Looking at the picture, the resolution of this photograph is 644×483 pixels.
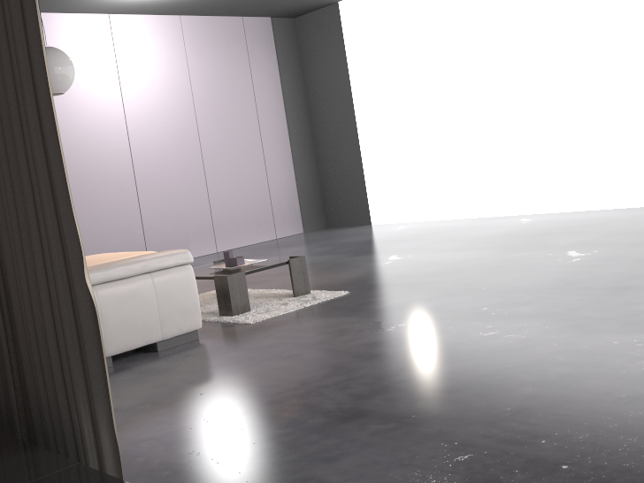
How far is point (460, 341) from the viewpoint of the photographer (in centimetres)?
366

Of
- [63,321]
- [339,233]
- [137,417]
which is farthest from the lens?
[339,233]

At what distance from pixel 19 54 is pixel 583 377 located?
7.17 feet

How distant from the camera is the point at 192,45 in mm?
9654

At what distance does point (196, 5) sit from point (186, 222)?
2611 mm

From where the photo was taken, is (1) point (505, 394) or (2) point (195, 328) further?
(2) point (195, 328)

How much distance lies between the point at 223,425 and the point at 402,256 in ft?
13.6

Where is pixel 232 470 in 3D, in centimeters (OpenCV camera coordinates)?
(-28, 71, 248)

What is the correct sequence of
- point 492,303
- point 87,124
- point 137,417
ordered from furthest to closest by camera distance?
1. point 87,124
2. point 492,303
3. point 137,417

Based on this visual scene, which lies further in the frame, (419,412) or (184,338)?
(184,338)

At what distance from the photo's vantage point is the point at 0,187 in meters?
2.28

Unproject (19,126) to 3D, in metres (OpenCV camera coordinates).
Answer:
(-0.84, -0.32, 2.13)

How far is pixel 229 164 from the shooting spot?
1000 centimetres

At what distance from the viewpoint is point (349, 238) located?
9158mm

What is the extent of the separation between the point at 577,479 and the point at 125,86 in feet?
25.9

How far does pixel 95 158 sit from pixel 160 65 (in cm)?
148

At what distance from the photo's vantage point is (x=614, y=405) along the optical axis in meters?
2.57

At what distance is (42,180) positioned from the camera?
6.73 ft

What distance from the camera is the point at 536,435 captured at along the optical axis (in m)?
2.41

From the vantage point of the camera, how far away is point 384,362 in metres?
3.49

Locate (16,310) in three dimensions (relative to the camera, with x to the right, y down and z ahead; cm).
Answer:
(-92, 21, 234)

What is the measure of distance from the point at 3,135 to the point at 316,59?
888 cm

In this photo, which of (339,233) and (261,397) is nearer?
(261,397)
